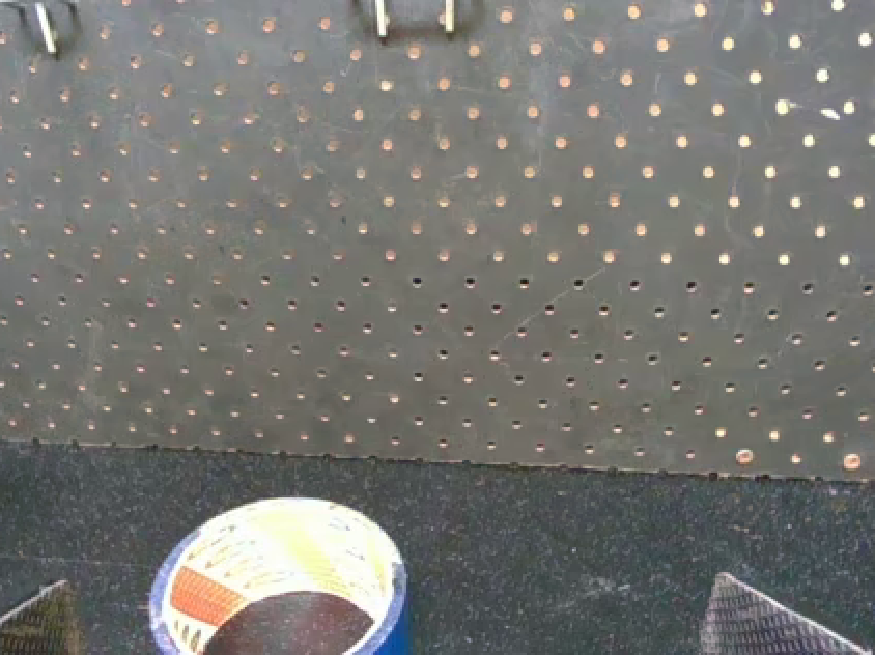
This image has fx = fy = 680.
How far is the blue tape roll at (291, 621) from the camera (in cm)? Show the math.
True span: about 8.6 cm
Opposite edges: (152, 621), (409, 621)
Span in pixels = 409 - 152 = 257 px
Depth = focal length * true span / span in pixels = 680 * 8.6 / 257 = 22.8 cm
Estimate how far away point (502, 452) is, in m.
0.365
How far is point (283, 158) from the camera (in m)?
0.315
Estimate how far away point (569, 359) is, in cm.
33.6
